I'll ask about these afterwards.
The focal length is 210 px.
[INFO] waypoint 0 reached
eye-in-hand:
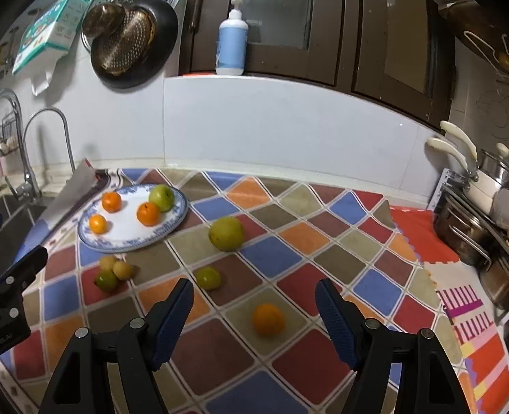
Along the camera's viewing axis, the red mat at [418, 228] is 403 millimeters out.
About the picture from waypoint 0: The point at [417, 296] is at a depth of 234 millimeters.
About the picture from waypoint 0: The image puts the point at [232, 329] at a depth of 193 millimeters.
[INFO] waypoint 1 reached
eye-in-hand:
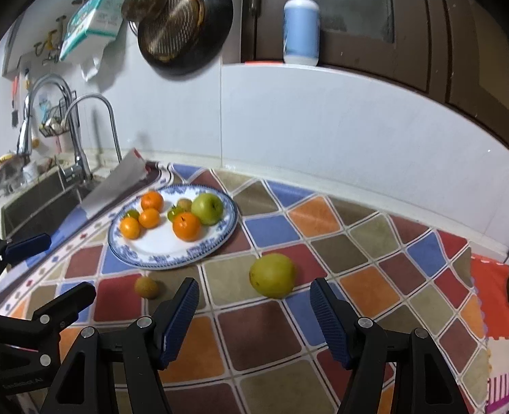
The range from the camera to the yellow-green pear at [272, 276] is 198 millimeters.
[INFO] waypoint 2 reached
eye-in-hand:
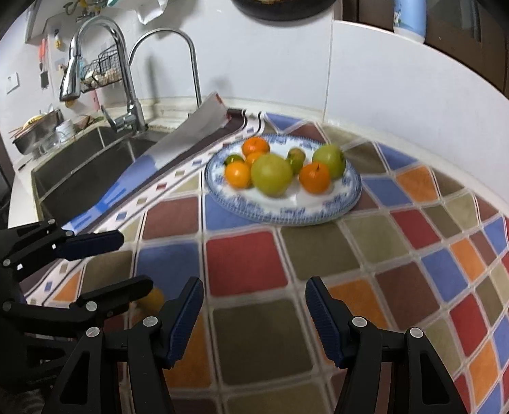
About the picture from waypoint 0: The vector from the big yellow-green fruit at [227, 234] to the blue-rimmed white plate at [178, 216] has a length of 112 millimeters.
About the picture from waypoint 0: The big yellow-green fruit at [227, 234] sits 274 millimeters from the camera.
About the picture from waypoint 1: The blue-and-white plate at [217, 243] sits 271 millimeters from the camera.
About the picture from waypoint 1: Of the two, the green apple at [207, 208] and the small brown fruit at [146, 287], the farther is the green apple.
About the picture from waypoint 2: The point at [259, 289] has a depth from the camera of 170 millimeters.
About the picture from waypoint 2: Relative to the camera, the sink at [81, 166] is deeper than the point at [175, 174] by 115 millimeters.
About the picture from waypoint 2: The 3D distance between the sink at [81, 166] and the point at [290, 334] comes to 614 millimeters.
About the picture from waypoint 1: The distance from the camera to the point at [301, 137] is 331 millimeters.
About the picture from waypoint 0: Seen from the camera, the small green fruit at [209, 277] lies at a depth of 226 millimeters.
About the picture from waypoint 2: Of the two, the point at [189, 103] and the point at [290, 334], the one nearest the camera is the point at [290, 334].
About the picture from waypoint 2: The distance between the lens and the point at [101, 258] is 191 millimeters.
